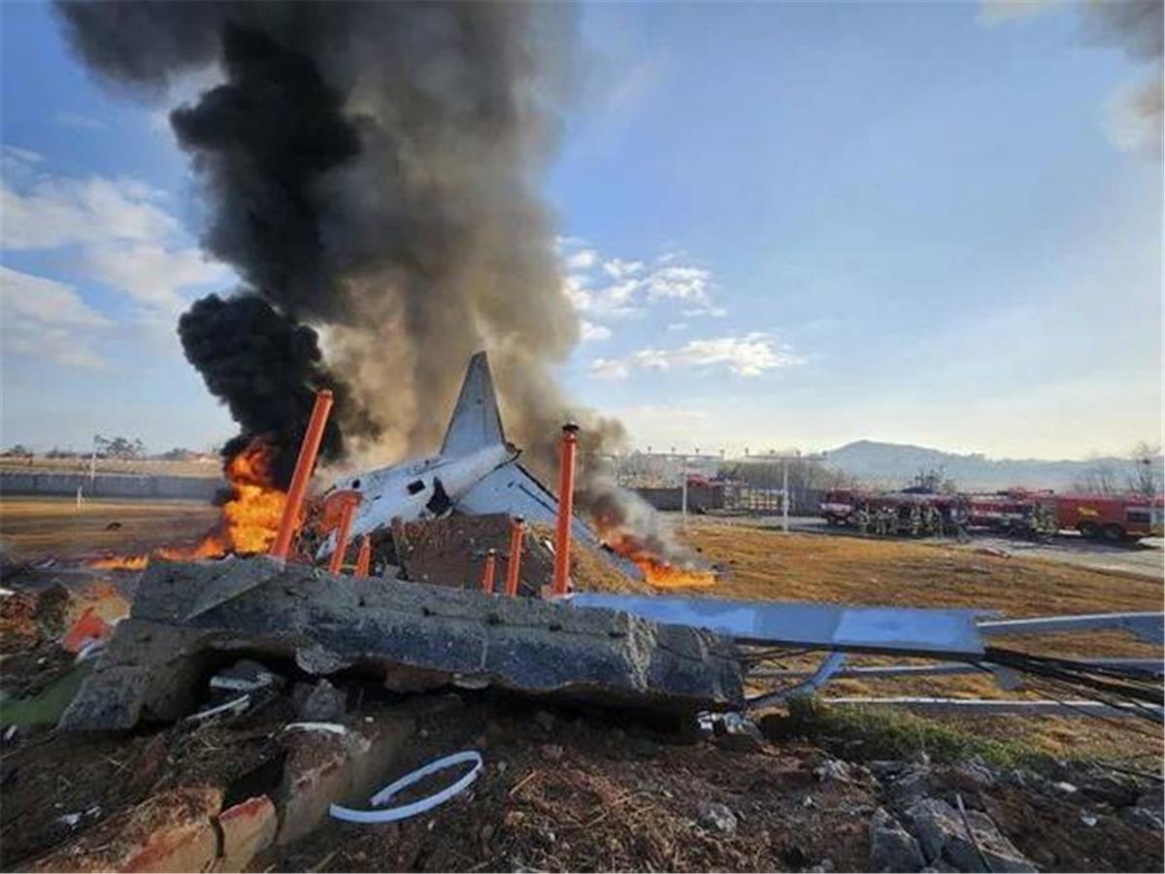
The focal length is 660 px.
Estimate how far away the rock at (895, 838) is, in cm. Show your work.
Edge pixels: (881, 807), (881, 871)
True size: about 25.3 cm
Size in pixels = 871 - 807 = 64 px
Distance from the camera = focal length * true size / size in pixels = 660 * 25.3 / 64 = 260.9 cm
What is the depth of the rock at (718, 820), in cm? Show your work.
Edge pixels: (699, 818), (737, 819)
True size: about 16.3 cm
Size in pixels = sqrt((737 - 699)^2 + (819 - 818)^2) = 38 px
Distance from the camera = focal length * true size / size in pixels = 660 * 16.3 / 38 = 283.1 cm
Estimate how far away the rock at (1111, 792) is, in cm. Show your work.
Edge pixels: (1079, 787), (1136, 797)
True size: about 30.6 cm
Size in pixels = sqrt((1136 - 1079)^2 + (797 - 787)^2) = 58 px
Distance from the camera = focal length * true size / size in pixels = 660 * 30.6 / 58 = 348.2 cm
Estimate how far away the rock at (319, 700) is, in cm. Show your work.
Edge pixels: (292, 700), (347, 700)
True size: about 28.1 cm
Size in pixels = 347 - 292 = 55 px
Distance from the camera = focal length * true size / size in pixels = 660 * 28.1 / 55 = 337.2 cm
